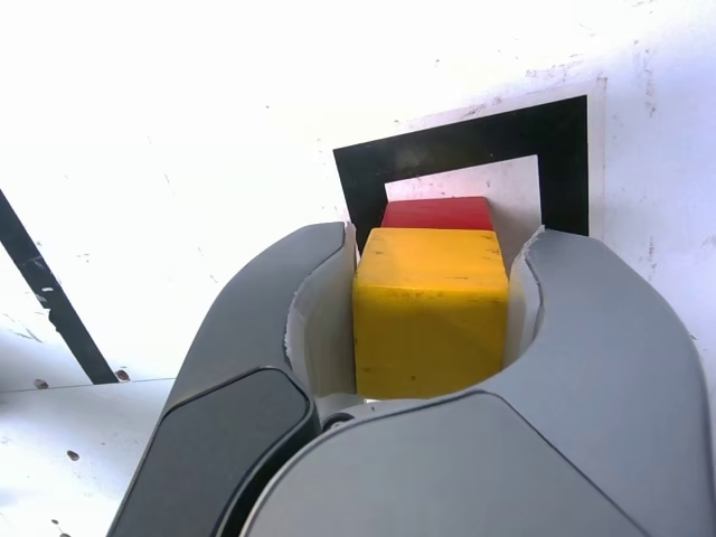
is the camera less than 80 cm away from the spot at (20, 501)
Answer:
yes
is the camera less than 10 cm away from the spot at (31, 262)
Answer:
no
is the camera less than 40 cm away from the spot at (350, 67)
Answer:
yes
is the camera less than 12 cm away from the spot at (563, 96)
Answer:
no
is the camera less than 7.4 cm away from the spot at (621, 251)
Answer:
no
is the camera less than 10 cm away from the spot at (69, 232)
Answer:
no
